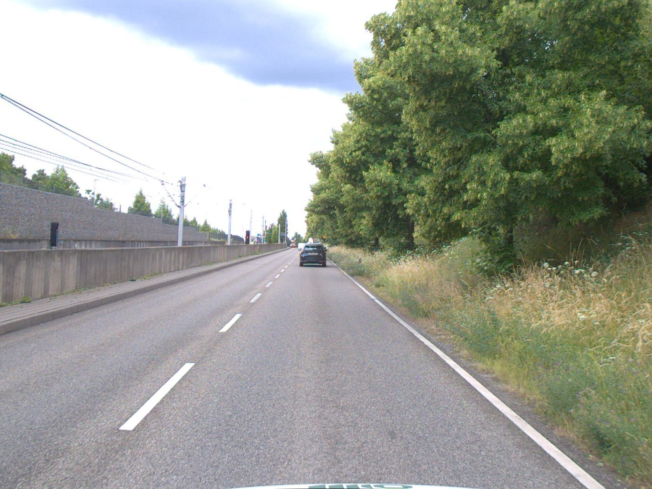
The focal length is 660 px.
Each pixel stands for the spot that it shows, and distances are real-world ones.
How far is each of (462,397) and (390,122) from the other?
2239 centimetres

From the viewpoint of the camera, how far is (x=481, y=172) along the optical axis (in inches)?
517

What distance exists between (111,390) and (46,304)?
787cm

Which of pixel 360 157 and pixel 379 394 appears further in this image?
pixel 360 157

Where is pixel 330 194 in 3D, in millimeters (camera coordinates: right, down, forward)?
(302, -3121, 42851)

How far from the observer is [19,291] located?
44.0ft

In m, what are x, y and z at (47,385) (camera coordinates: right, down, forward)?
(-2.96, 1.43, 6.99)

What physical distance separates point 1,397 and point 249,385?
2482mm

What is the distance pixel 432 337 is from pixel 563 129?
14.2 feet

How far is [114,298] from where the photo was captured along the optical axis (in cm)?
1656

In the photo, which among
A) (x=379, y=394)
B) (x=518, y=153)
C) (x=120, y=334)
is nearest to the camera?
(x=379, y=394)

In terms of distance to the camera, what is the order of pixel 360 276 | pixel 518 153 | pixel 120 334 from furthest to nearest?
pixel 360 276 → pixel 518 153 → pixel 120 334

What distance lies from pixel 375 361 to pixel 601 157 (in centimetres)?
559

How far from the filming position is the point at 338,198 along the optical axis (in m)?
43.2

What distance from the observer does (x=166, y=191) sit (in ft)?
174

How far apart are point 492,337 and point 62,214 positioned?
36.8 metres

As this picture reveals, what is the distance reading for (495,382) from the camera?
7.50m

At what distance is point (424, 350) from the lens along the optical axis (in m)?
9.65

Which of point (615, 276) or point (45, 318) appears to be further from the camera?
point (45, 318)

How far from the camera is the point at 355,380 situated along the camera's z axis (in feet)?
24.5

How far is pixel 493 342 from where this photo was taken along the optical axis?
9.29 meters

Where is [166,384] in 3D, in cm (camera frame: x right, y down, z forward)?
(-173, 145, 717)

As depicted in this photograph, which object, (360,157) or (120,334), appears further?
(360,157)
